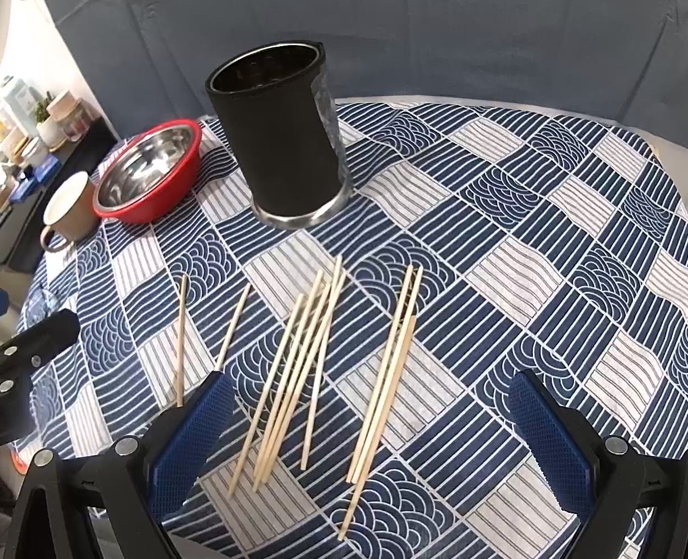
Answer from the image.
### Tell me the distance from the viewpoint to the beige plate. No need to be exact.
I don't see a beige plate.

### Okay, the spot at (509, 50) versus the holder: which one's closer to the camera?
The holder.

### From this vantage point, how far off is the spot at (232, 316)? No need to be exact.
Approximately 0.32 metres.

